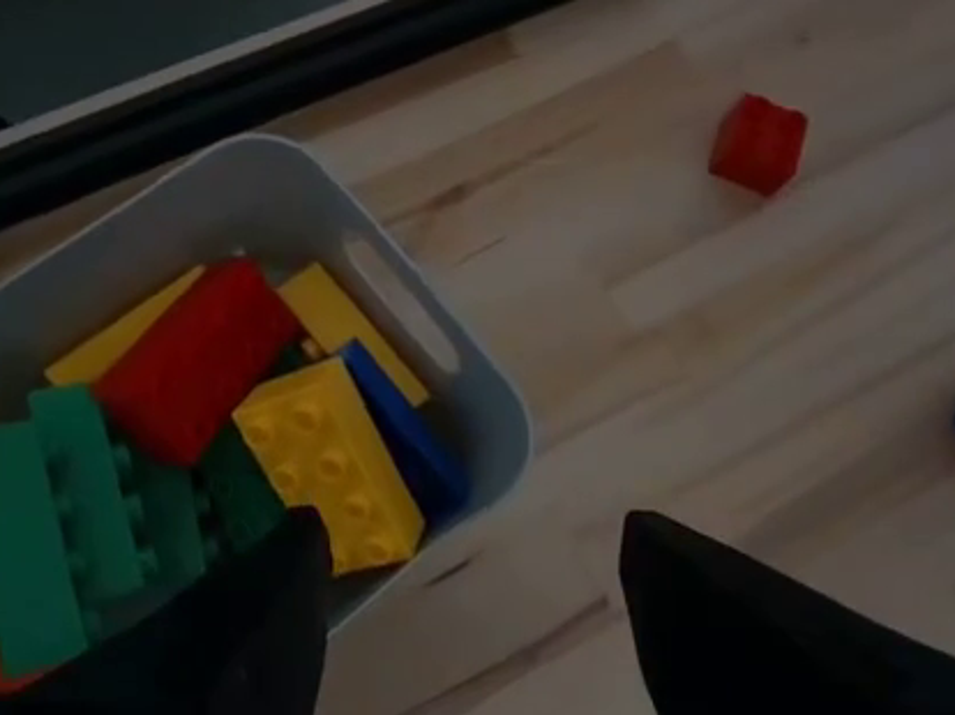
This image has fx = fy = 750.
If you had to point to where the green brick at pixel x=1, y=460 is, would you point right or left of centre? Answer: left
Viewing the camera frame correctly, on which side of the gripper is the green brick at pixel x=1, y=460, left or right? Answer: left
